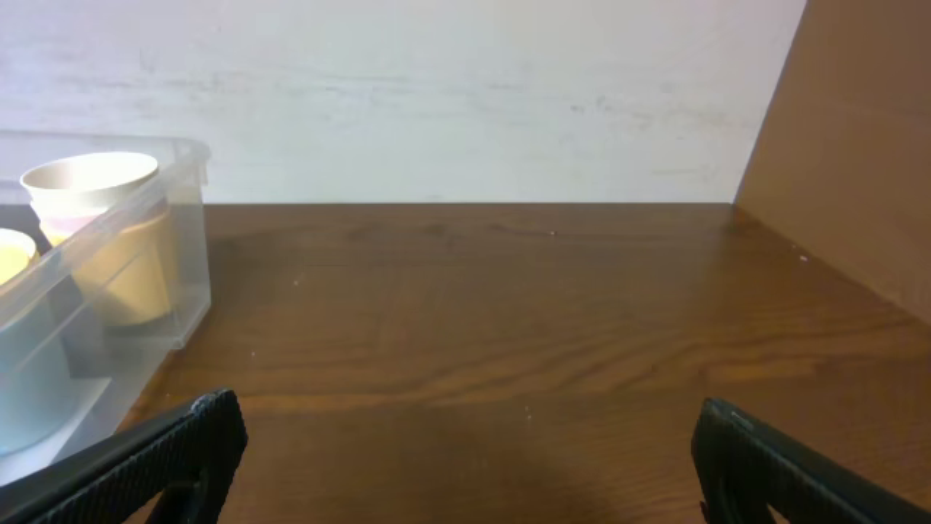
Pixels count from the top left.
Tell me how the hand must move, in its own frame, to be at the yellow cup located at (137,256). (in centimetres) Move 19.6 cm to the left, 4.4 cm down and 18.4 cm forward.
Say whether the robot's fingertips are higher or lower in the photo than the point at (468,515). In the photo, the robot's fingertips appear higher than the point at (468,515).
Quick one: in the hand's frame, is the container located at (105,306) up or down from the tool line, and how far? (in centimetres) The up/down offset of the container located at (105,306) from the tool axis, in the gripper's own frame, is 5.9 cm down.
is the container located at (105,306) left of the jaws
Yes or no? yes
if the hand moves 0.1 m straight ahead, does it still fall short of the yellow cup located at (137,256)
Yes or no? yes
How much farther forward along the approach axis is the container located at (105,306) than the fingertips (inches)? Estimated 5.9 in.
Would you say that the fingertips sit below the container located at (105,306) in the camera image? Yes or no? Yes.
